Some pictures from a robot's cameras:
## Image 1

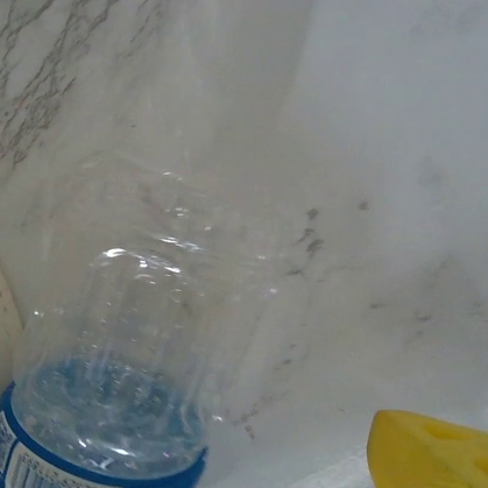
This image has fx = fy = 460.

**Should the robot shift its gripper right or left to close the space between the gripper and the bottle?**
left

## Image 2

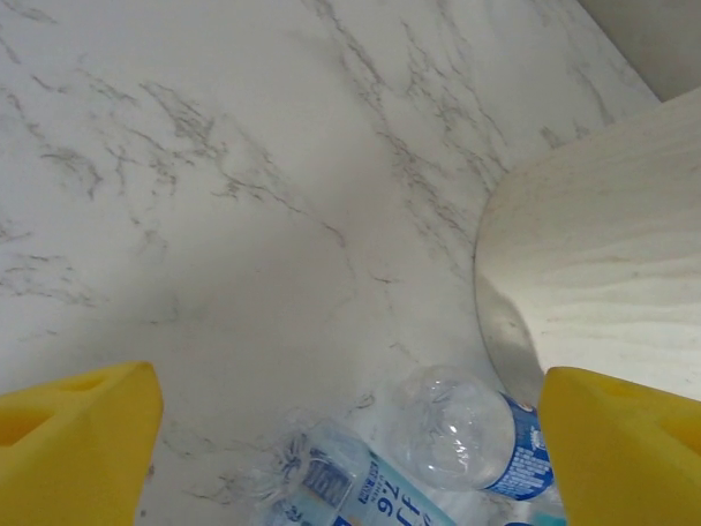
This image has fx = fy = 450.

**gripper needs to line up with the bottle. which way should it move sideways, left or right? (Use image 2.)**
right

